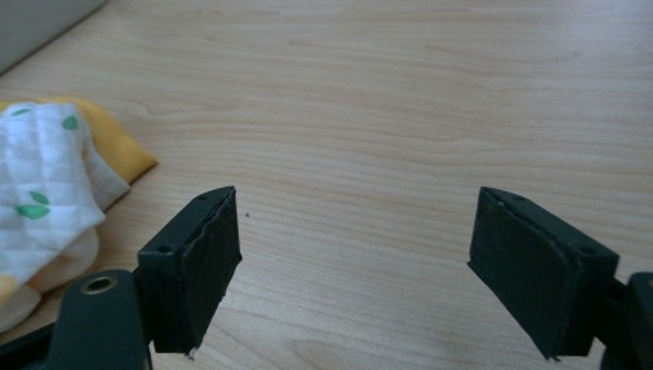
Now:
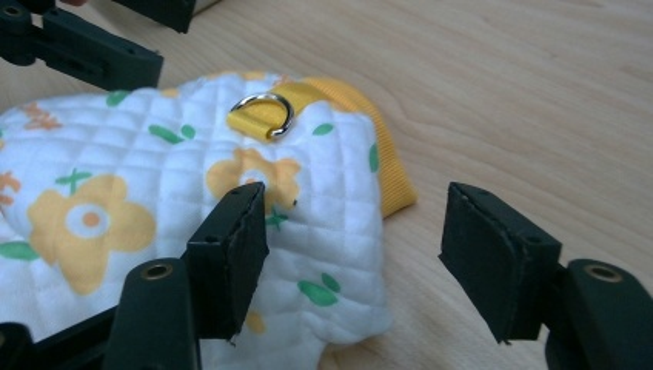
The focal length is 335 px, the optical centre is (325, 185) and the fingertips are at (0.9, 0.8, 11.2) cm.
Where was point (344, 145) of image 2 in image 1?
[39, 118]
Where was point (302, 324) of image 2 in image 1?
[28, 239]
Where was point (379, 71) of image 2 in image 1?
[132, 92]
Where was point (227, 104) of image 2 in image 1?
out of view
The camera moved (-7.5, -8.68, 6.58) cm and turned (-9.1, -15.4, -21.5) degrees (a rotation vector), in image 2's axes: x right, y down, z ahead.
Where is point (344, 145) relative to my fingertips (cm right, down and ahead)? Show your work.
In image 1: (39, 118)
Lens distortion: small
Corrected for the turn = (39, 118) rotated by (9.1, 15.4, 21.5) degrees = (201, 0)
Parallax in y = 0 - 145 = -145 px
Pixels from centre = 0 - 185 = -185 px
Depth = (focal length × move down - pixels from centre × move ahead) / parallax = (335 × (-8.68) - (-185) × 6.58) / (-145) = (-2907.8 - (-1217.3)) / (-145) = -1690.5 / (-145) = 11.7 cm
Right of the camera = (x - centre x) × depth / focal length = (344 - 325) × 11.7 / 335 = 0.7 cm
Down from the camera = (y - centre y) × depth / focal length = (145 - 185) × 11.7 / 335 = -1.4 cm
Offset = (right, down, depth) - fingertips = (0.7, -1.4, 11.7) - (0.9, 0.8, 11.2) = (-0.2, -2.2, 0.5) cm
Would closing now pinch that exact spot? no
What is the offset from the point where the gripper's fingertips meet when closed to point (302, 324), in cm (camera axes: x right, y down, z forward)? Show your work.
In image 1: (28, 239)
Lens distortion: small
Corrected for the turn = (28, 239) rotated by (9.1, 15.4, 21.5) degrees = (167, 102)
Parallax in y = 102 - 324 = -222 px
Pixels from centre = 102 - 185 = -83 px
Depth = (focal length × move down - pixels from centre × move ahead) / parallax = (335 × (-8.68) - (-83) × 6.58) / (-222) = (-2907.8 - (-546.14)) / (-222) = -2361.66 / (-222) = 10.6 cm
Right of the camera = (x - centre x) × depth / focal length = (302 - 325) × 10.6 / 335 = -0.7 cm
Down from the camera = (y - centre y) × depth / focal length = (324 - 185) × 10.6 / 335 = 4.4 cm
Offset = (right, down, depth) - fingertips = (-0.7, 4.4, 10.6) - (0.9, 0.8, 11.2) = (-1.6, 3.6, -0.6) cm
Would closing now pinch that exact spot? no
